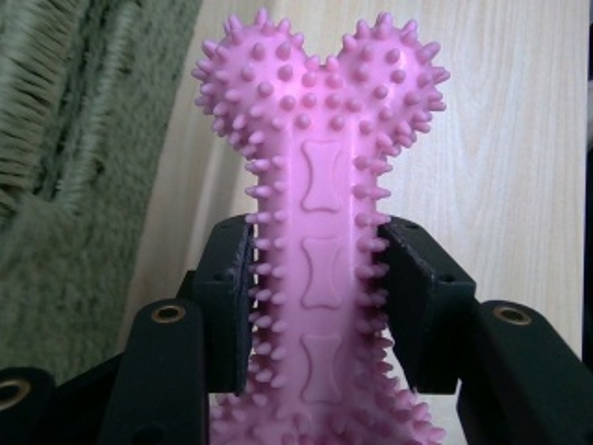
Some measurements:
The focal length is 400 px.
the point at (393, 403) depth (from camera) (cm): 8
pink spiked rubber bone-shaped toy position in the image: (319, 223)
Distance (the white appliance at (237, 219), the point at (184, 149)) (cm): not visible
